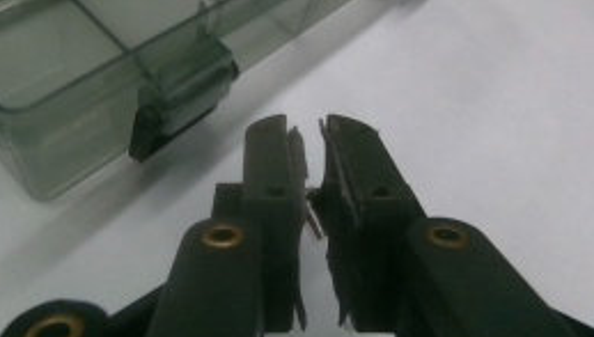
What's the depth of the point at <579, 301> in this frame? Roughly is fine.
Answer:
15 cm
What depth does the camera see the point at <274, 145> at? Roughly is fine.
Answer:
9 cm
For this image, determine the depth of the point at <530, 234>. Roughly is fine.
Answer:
16 cm
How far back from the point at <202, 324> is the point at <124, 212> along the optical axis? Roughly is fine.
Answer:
7 cm
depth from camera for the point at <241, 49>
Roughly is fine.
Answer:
13 cm
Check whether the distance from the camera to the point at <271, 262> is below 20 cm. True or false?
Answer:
true
